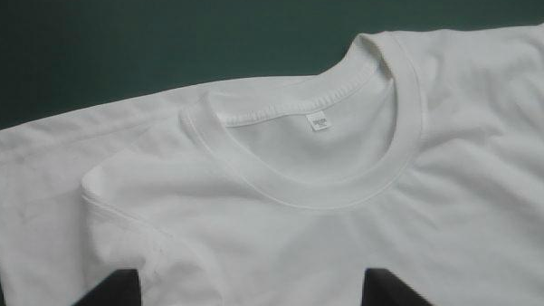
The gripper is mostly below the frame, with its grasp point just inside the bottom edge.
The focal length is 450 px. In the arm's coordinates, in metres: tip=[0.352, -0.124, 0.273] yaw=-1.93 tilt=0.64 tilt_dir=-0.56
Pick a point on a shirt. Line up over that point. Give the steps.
Shirt: at (327, 258)
Going straight down, the gripper lands at: (213, 303)
Error right in the image ≈ 0.083 m
Error up in the image ≈ 0.029 m
Image right, in the arm's axes = (cos(yaw), sin(yaw)) = (cos(-1.93), sin(-1.93)) = (-0.352, -0.936)
Image up, in the arm's axes = (-sin(yaw), cos(yaw)) = (0.936, -0.352)
Move = error right · image right + error up · image up = 0.083 · (-0.352, -0.936) + 0.029 · (0.936, -0.352) = (-0.002, -0.088) m
Goal = tip + move = (0.352, -0.124) + (-0.002, -0.088) = (0.350, -0.212) m
Distance to move = √((-0.002)² + (-0.088)²) = 0.088 m
Lined up already (within 0.02 m)? 0.088 ≥ 0.02, so no
